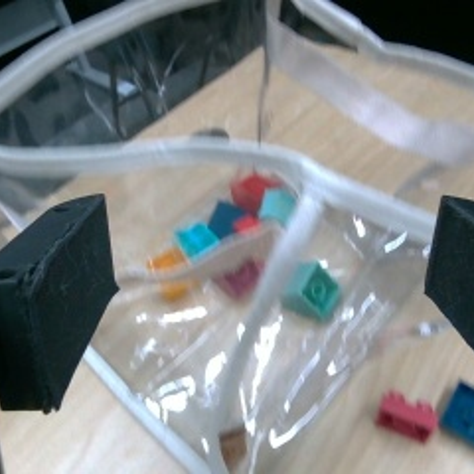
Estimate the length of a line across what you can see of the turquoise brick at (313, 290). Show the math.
Actual span ~ 3.6 cm
Endpoints: (302, 313), (324, 271)
Span in pixels = sqrt((324 - 302)**2 + (313 - 271)**2) = 47 px
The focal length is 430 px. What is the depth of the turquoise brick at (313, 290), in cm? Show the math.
Depth = focal length * actual span / span in pixels = 430 * 3.6 / 47 = 32.9 cm
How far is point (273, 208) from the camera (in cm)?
36.2
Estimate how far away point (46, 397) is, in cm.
7.5
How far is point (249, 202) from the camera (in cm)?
38.3
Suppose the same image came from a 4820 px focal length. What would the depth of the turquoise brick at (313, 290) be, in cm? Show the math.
Depth = focal length * actual span / span in pixels = 4820 * 3.6 / 47 = 369.2 cm
